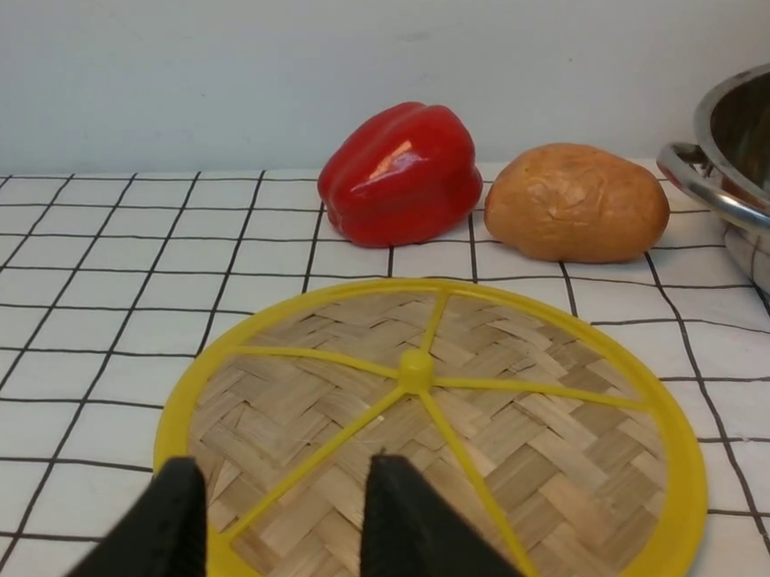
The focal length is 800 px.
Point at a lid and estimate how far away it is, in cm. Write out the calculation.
Pixel: (495, 428)
Opposite edges: (153, 451), (701, 451)
Size in pixels = 701 - 153 = 548 px
Actual size ≈ 22.2 cm
Depth = focal length * actual size / size in pixels = 800 * 22.2 / 548 = 32.4 cm
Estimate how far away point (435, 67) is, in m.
0.53
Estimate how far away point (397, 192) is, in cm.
46.0
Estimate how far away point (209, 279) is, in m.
0.47
